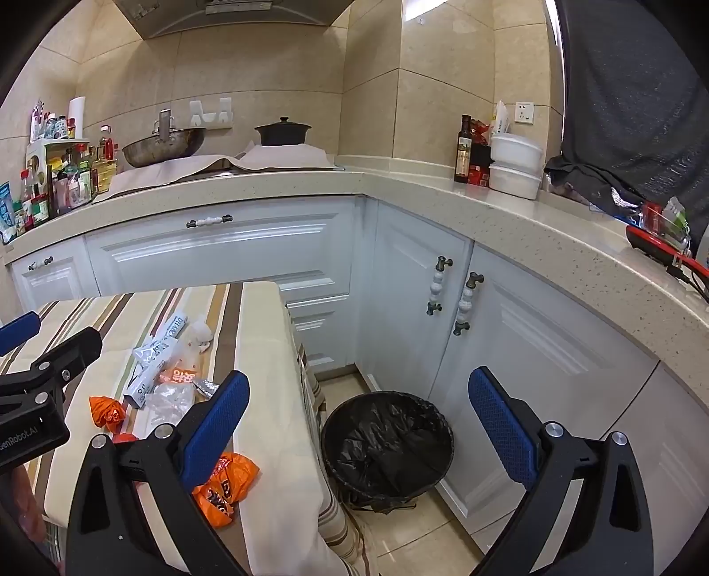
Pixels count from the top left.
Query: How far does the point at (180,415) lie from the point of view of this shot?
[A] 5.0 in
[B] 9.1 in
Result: [B] 9.1 in
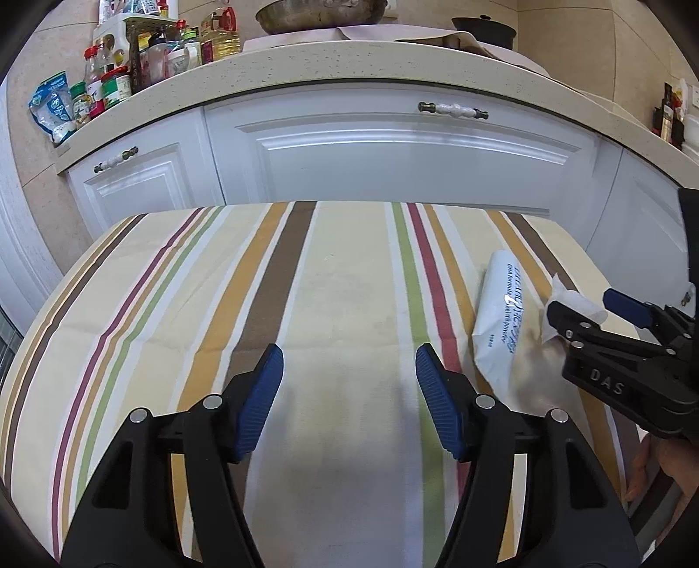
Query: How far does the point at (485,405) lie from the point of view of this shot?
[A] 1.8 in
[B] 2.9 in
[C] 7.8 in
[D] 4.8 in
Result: [B] 2.9 in
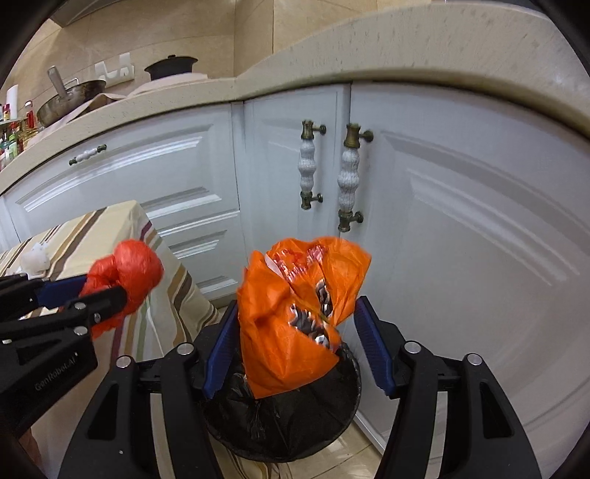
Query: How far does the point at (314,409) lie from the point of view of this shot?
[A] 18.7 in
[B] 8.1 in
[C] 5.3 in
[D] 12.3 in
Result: [D] 12.3 in
